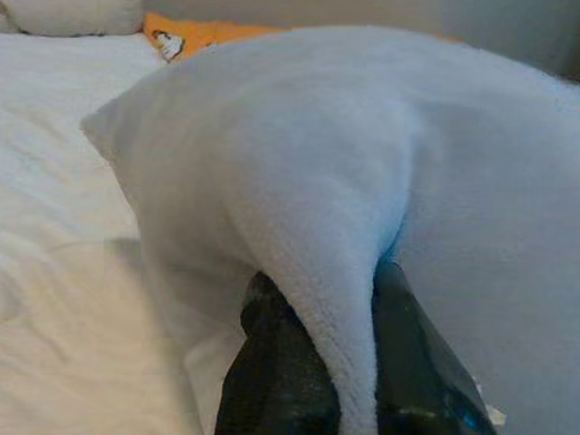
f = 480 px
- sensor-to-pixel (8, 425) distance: 26.8 centimetres.
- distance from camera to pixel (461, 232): 10.6 centimetres.
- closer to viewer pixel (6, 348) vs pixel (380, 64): Pixel (380, 64).
